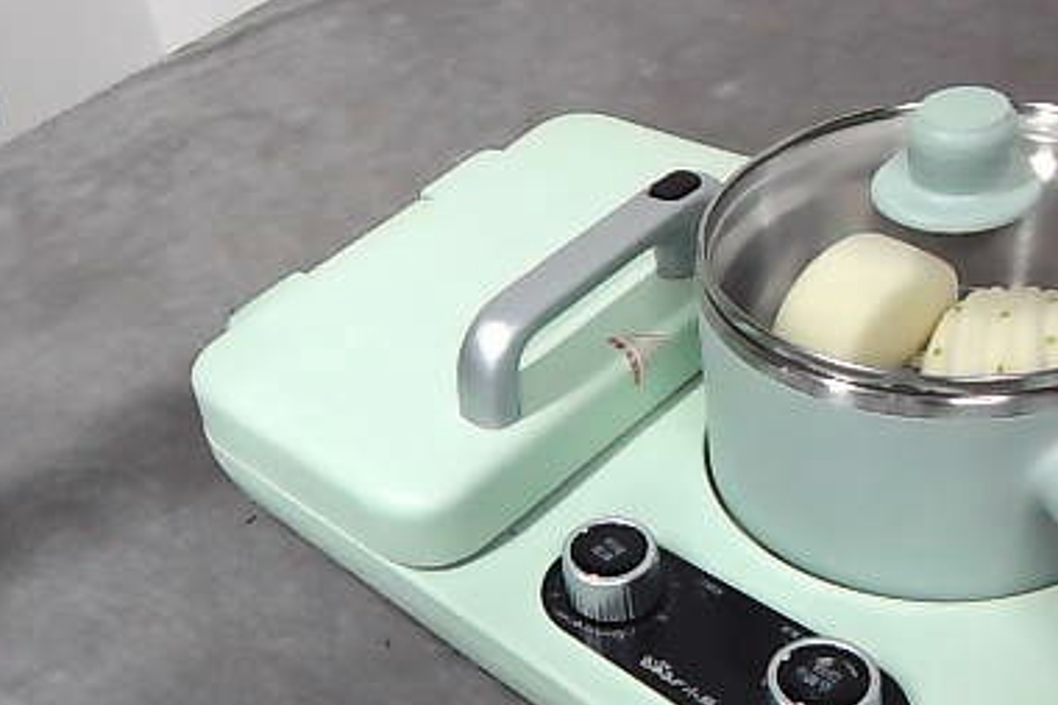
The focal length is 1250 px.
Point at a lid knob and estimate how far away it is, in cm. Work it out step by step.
Position in the image: (961, 176)
Endpoints: (956, 87), (956, 232)
Apparent size = 232 − 87 = 145 px
Physical size ≈ 4.3 cm
Depth = focal length × physical size ÷ apparent size = 1250 × 4.3 ÷ 145 = 37.1 cm
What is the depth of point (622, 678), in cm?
41.2
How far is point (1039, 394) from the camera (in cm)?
35.0
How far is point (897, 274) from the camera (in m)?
0.41
